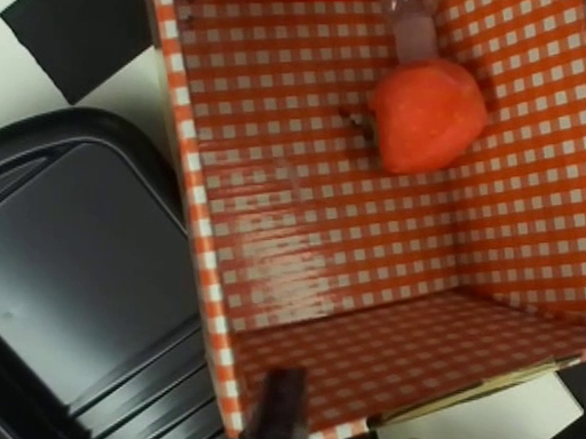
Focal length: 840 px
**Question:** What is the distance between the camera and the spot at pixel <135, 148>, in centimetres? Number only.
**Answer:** 40.9

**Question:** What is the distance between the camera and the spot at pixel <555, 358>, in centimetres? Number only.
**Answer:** 32.2

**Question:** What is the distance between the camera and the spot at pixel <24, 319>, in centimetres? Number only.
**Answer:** 43.3

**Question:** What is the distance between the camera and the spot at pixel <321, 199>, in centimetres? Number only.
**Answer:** 40.6

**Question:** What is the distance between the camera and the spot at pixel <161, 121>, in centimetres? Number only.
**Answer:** 42.1

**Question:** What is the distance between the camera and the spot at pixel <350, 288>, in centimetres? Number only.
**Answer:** 40.9

